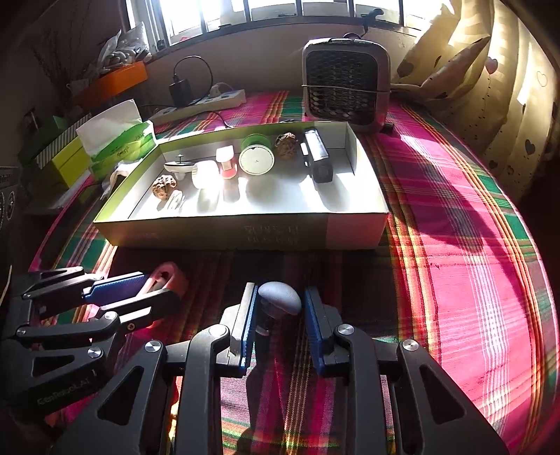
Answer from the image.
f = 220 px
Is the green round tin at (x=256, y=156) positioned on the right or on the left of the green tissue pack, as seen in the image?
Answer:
Right
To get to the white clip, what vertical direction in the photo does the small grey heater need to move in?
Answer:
Down
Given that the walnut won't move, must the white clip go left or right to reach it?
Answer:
Right
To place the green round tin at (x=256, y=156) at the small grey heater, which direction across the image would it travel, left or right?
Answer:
Right
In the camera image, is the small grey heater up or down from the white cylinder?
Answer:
Up
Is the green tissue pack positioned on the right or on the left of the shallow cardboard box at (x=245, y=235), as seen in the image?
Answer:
Left
